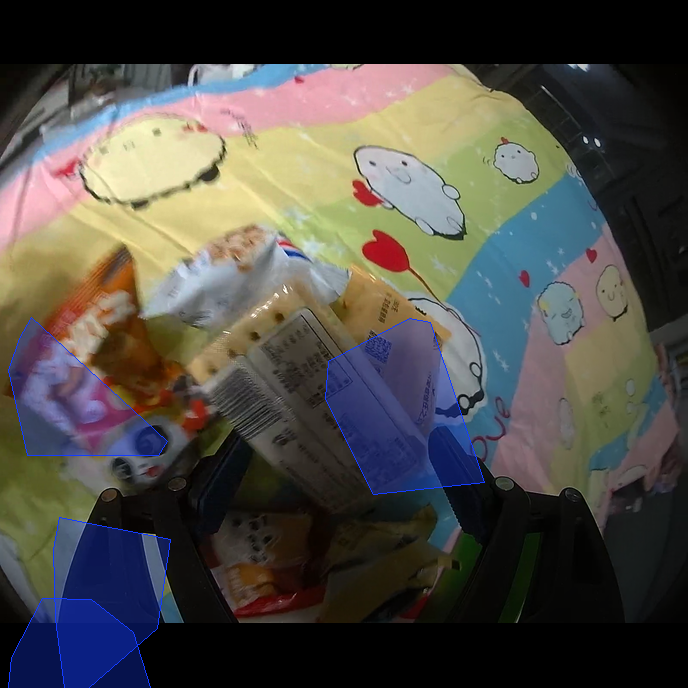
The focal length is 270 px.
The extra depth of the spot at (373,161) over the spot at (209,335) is 3.0 in.
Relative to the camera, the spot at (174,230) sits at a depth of 3.3 in.
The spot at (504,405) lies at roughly 5.6 in from the camera.
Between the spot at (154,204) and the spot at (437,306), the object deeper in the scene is the spot at (437,306).
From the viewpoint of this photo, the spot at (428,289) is 5.4 in away.
